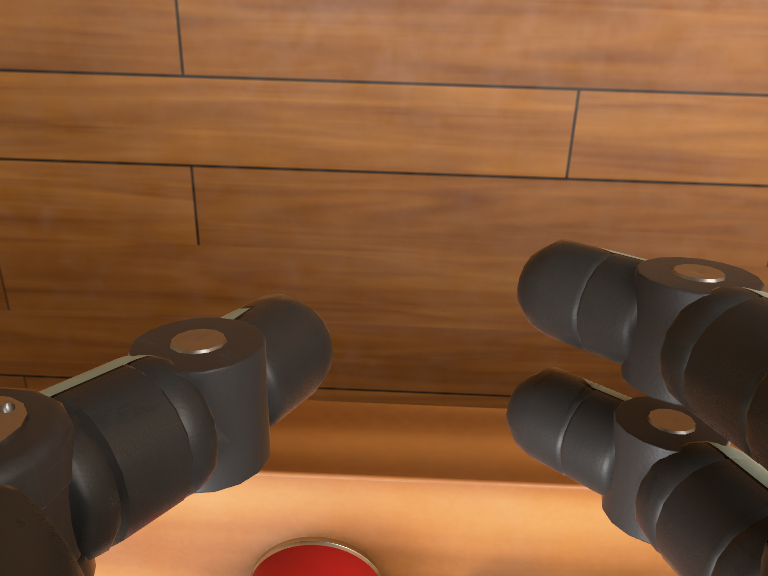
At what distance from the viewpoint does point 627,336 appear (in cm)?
12.5

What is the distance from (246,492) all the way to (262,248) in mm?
807

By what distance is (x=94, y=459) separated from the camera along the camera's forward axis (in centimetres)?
9.8

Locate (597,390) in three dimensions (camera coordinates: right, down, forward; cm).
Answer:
(4.5, 2.2, 14.6)

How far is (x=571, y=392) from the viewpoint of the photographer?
0.478ft

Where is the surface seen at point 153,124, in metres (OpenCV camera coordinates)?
(-0.342, -0.242, 1.019)

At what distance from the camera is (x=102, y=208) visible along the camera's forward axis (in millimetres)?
1077

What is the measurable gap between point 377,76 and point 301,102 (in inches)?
4.59

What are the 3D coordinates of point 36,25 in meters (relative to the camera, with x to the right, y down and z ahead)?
(-0.488, -0.369, 0.966)

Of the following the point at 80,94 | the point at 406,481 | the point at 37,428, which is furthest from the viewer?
the point at 80,94

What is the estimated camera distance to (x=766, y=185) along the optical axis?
3.366ft

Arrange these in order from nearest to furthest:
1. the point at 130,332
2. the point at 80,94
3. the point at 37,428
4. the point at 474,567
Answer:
1. the point at 37,428
2. the point at 474,567
3. the point at 80,94
4. the point at 130,332

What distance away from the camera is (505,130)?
1.005 m

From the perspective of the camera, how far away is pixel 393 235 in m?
1.079

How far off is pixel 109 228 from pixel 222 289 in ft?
0.655

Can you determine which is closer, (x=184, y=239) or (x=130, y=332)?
(x=184, y=239)

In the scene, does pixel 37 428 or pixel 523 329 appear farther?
pixel 523 329

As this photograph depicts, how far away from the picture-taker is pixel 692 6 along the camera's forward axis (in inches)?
36.51

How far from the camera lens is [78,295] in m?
1.143

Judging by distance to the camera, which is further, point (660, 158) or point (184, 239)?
point (184, 239)

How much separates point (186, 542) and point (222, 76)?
79.5cm

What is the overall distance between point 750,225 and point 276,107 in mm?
739

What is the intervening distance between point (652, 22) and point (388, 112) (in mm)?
380
